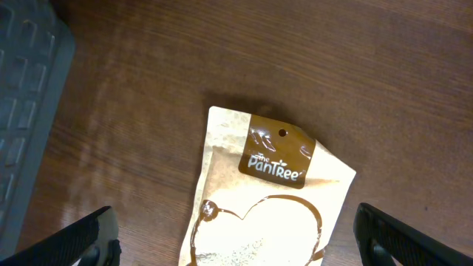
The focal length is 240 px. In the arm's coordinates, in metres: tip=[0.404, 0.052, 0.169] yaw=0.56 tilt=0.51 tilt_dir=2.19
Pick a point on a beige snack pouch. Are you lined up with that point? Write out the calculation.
Beige snack pouch: pixel (275, 181)
Spot straight below the gripper: (241, 173)
Offset right in the image ≈ 0.035 m
Offset up in the image ≈ -0.008 m
Image right, in the arm's axes = (cos(yaw), sin(yaw)) = (cos(0.56), sin(0.56)) = (0.847, 0.531)
Image up, in the arm's axes = (-sin(yaw), cos(yaw)) = (-0.531, 0.847)
Move = offset right × image right + offset up × image up = 0.035 × (0.847, 0.531) + (-0.008) × (-0.531, 0.847) = (0.034, 0.012) m
New position = tip + move = (0.404, 0.052) + (0.034, 0.012) = (0.438, 0.064) m
Distance to move = √(0.034² + 0.012²) = 0.036 m
Lined up (within 0.02 m)? 0.036 ≥ 0.02, so no
